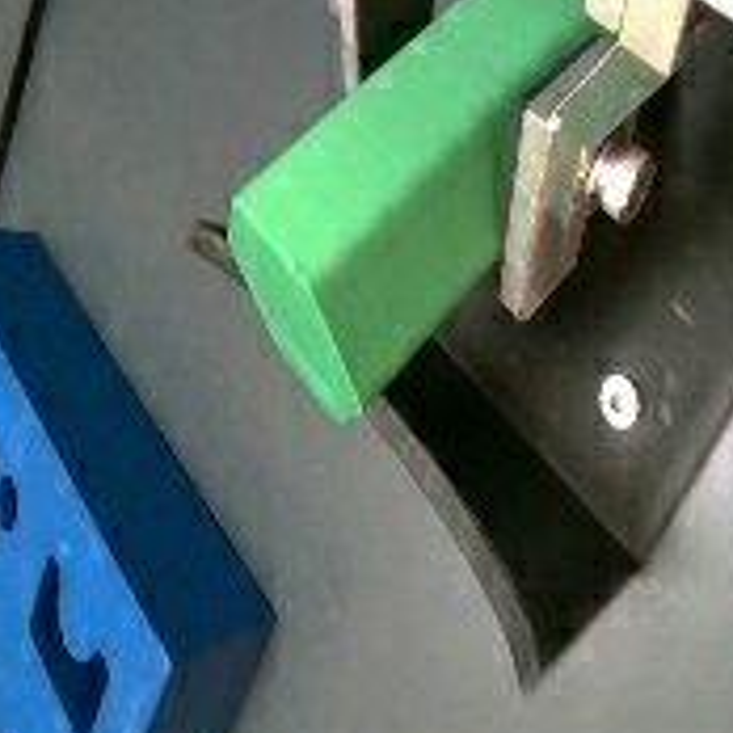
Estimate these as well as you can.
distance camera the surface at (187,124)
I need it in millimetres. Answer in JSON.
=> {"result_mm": 297}
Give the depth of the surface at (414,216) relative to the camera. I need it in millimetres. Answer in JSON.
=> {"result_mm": 123}
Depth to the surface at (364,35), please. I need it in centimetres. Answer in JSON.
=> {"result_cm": 14.5}
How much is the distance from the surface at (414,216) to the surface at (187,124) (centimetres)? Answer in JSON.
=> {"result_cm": 20.5}
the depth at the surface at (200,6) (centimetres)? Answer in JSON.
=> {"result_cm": 29.2}
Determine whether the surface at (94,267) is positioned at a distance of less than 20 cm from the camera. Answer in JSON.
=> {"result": false}
